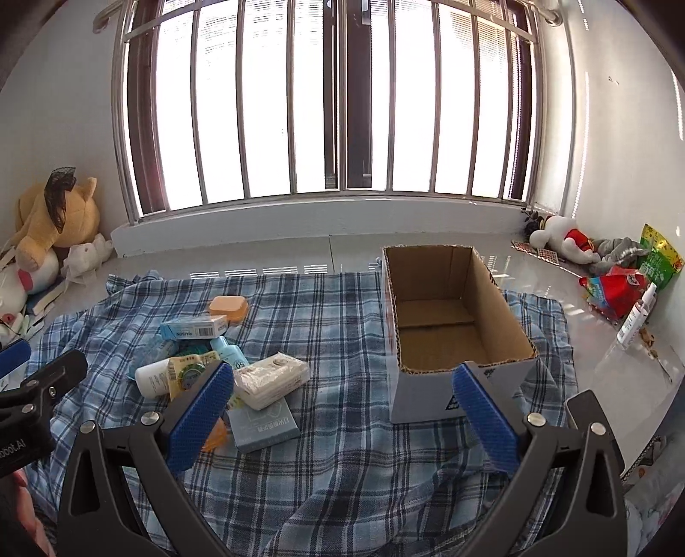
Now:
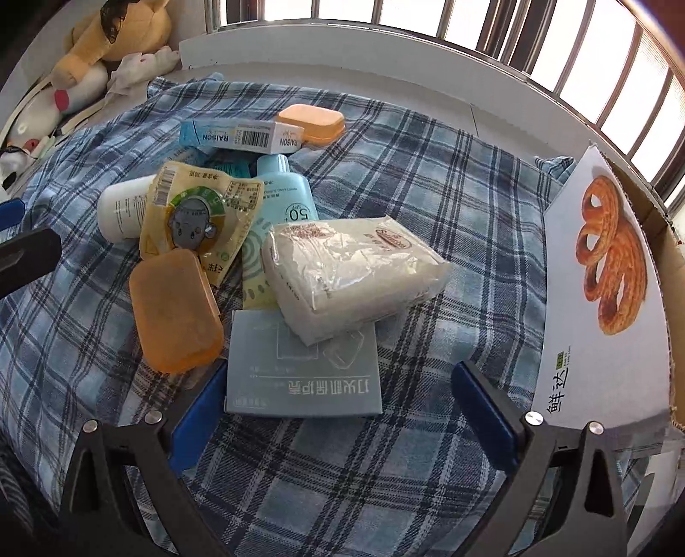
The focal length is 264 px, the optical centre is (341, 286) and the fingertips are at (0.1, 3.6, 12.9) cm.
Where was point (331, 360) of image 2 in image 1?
[270, 415]
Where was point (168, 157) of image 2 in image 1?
[159, 347]
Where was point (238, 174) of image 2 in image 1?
[202, 351]
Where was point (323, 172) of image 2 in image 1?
[244, 338]
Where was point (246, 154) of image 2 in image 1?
[202, 339]
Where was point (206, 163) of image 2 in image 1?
[180, 347]
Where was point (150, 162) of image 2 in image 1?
[147, 351]
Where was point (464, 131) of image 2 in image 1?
[318, 273]
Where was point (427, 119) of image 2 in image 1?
[294, 276]
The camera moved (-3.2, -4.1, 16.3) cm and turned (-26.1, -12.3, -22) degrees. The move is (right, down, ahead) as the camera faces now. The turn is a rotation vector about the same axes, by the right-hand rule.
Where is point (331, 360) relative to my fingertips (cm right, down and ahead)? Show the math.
Match in image 1: (270, 415)
Lens distortion: too large to triangulate
Depth by eye ≈ 10.1 cm
Right of the camera = (x - centre x) × depth / focal length = (331 - 341) × 10.1 / 264 = -0.4 cm
Down from the camera = (y - centre y) × depth / focal length = (360 - 286) × 10.1 / 264 = 2.8 cm
Offset = (right, down, depth) - fingertips = (-0.4, 2.8, 10.1) - (0.1, 3.6, 12.9) = (-0.5, -0.8, -2.8) cm
If I closed now, would that point be between the fingertips? maybe
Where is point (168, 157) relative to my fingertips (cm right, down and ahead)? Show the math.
Match in image 1: (159, 347)
Lens distortion: too large to triangulate
Depth by eye ≈ 15.4 cm
Right of the camera ≈ -13.4 cm
Down from the camera ≈ -10.0 cm
Offset = (right, down, depth) - fingertips = (-13.4, -10.0, 15.4) - (0.1, 3.6, 12.9) = (-13.5, -13.6, 2.5) cm
If I closed now, would that point be between the fingertips? no
